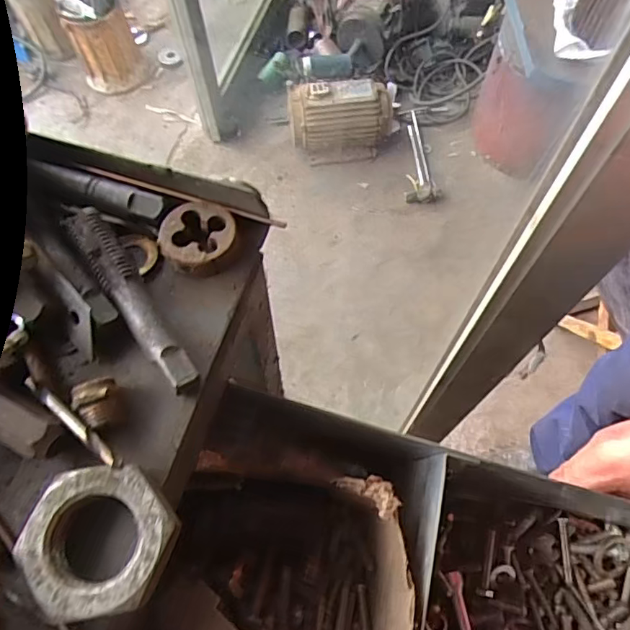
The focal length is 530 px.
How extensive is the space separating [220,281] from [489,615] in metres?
0.22

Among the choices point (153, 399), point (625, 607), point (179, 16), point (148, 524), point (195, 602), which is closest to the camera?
point (148, 524)

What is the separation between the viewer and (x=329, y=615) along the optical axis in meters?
0.24

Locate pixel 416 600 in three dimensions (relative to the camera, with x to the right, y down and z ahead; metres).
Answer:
(0.040, 0.112, 0.208)

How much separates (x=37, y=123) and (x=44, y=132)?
6.8cm

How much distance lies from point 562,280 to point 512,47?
3.279ft

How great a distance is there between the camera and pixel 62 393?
0.19m

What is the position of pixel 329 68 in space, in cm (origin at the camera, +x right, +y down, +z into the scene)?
(3.8, -64.2, 137.4)

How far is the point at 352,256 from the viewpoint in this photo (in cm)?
132.0

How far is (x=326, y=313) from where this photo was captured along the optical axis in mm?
1265

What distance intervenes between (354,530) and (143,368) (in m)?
0.14

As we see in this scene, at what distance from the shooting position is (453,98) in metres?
1.50

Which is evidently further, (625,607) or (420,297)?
(420,297)

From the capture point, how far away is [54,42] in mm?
1575

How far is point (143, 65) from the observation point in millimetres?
1618

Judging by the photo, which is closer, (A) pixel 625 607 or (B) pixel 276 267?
(A) pixel 625 607

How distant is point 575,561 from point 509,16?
1.24 metres

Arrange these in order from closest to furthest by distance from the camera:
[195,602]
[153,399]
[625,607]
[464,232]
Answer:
1. [153,399]
2. [195,602]
3. [625,607]
4. [464,232]

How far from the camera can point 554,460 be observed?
933 millimetres

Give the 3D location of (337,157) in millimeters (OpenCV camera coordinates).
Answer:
(61, -415, 1391)

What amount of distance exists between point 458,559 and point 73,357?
229 mm

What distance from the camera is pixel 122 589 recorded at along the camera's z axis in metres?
0.15

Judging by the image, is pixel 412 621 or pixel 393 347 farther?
pixel 393 347
